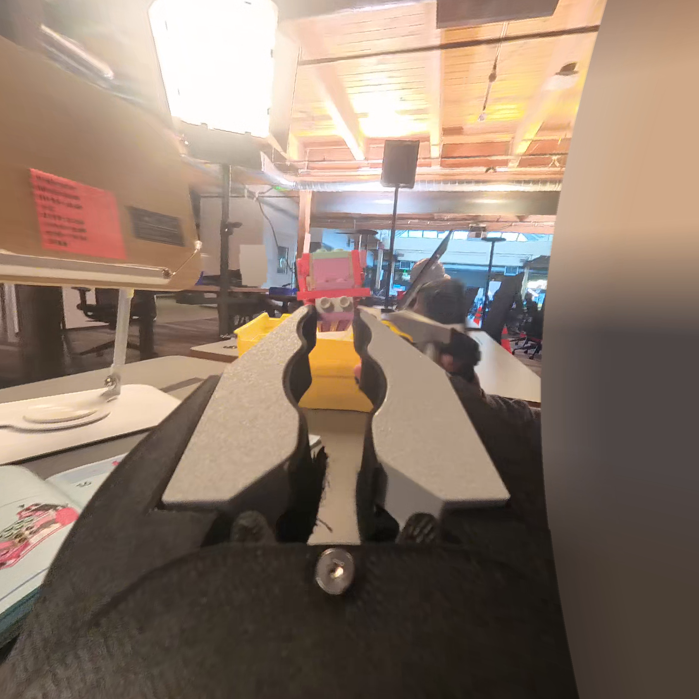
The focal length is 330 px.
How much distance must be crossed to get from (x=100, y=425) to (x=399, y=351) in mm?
369

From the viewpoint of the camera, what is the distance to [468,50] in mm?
3537

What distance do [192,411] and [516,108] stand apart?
6.019 metres

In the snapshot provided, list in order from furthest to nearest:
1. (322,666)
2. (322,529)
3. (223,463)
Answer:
(322,529), (223,463), (322,666)

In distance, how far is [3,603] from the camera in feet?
0.451

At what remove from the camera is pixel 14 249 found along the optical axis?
288mm

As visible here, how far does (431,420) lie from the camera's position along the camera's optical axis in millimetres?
82

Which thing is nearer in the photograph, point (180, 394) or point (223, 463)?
point (223, 463)

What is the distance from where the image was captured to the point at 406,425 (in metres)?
0.080

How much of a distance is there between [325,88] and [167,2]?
12.914 ft

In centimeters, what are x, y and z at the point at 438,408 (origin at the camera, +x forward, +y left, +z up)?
(8.5, -2.2, -1.5)

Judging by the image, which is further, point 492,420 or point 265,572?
point 492,420

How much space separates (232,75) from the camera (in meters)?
0.690

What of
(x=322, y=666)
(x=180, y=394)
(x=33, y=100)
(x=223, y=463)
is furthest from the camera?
(x=180, y=394)

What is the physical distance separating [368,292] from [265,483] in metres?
0.098

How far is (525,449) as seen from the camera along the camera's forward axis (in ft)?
0.248

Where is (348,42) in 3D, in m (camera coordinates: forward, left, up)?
(3.489, 0.014, 3.244)

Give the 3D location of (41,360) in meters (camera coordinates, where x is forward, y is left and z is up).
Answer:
(2.313, 2.198, -0.081)

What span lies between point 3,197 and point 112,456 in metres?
0.251

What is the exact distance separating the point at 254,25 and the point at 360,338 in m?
0.792

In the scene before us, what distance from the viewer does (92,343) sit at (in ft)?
10.959

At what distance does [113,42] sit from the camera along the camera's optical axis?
2.847 meters

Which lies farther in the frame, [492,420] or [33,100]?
[33,100]
